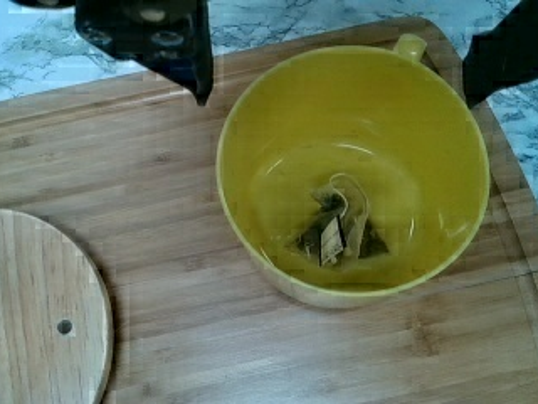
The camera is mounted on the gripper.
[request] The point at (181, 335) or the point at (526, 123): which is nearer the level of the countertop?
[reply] The point at (526, 123)
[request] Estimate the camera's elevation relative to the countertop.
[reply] Approximately 29.8 cm
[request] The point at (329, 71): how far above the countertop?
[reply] Approximately 9.0 cm
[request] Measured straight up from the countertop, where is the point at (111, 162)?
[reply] Approximately 1.9 cm
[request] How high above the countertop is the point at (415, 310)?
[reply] Approximately 1.7 cm
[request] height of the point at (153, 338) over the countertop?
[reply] Approximately 2.0 cm
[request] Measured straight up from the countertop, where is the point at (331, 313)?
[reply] Approximately 1.8 cm
